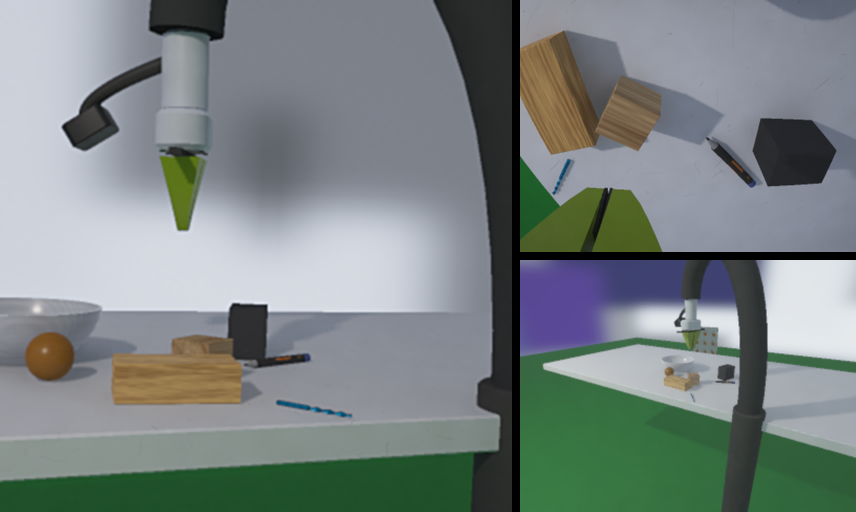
<question>i need the depth for pixel column 808, row 102</question>
<answer>25.1 centimeters or so.</answer>
<question>i need the depth for the pen at column 731, row 163</question>
<answer>27.1 centimeters or so.</answer>
<question>i need the depth for pixel column 643, row 11</question>
<answer>19.4 centimeters or so.</answer>
